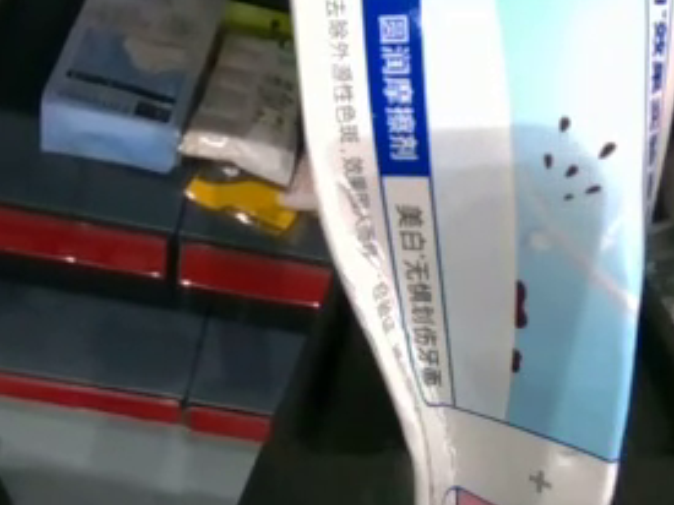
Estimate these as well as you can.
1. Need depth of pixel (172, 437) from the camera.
approximately 1172 mm
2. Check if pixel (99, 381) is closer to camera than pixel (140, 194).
nope
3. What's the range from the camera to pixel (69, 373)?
approximately 1094 mm
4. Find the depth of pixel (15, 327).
approximately 1107 mm
